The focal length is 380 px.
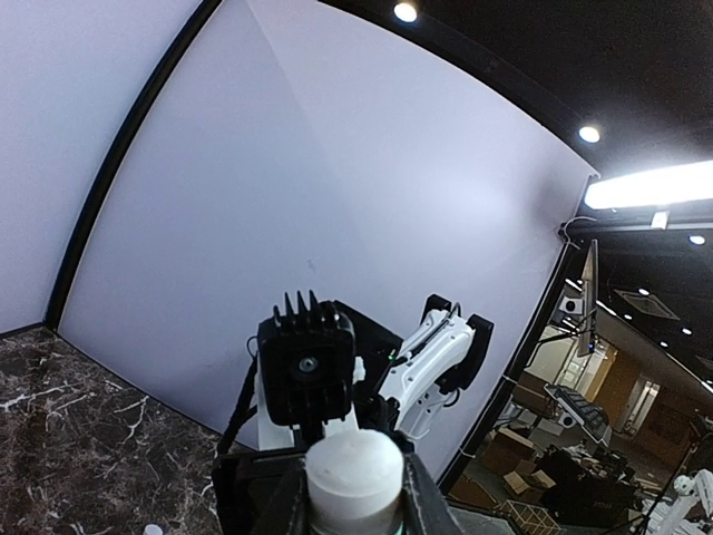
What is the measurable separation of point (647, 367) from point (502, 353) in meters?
5.955

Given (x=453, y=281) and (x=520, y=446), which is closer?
(x=453, y=281)

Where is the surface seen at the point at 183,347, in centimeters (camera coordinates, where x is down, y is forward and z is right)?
(16.7, 76.0, -35.2)

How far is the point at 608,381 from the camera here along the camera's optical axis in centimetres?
477.1

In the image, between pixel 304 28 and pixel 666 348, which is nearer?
pixel 304 28

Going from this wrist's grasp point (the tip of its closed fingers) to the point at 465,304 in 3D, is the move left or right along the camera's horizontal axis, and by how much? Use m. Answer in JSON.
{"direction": "right", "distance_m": 0.249}

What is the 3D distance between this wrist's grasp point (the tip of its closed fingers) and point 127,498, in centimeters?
50.8

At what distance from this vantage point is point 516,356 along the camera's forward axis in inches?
31.55

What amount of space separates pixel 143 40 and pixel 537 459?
4123 mm

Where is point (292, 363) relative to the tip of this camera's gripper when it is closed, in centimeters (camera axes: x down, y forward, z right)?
(-1.8, 4.8, -2.3)

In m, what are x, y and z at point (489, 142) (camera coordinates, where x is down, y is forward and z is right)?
(-0.280, 0.773, 0.314)

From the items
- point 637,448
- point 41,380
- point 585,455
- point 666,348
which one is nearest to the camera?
point 41,380

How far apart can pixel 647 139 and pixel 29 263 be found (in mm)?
3136

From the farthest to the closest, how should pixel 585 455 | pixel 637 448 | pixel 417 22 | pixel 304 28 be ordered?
pixel 637 448 > pixel 585 455 > pixel 417 22 > pixel 304 28

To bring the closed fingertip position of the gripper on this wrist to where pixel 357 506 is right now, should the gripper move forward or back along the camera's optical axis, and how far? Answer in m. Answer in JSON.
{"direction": "back", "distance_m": 0.026}

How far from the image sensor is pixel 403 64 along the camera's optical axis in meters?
0.753

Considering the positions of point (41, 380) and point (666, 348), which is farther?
point (666, 348)

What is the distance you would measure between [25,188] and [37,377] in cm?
33.1

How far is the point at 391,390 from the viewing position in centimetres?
34.4

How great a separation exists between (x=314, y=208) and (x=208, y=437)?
50.3 cm

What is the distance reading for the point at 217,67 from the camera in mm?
732

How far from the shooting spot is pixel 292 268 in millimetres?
766

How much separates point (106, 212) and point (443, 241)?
29.36 inches

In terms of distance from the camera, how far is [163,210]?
74.3 centimetres

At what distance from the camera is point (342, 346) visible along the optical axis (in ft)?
0.469

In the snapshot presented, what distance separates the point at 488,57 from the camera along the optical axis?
2.223 m

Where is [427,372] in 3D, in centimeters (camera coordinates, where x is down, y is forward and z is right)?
(10.8, 38.5, 8.3)
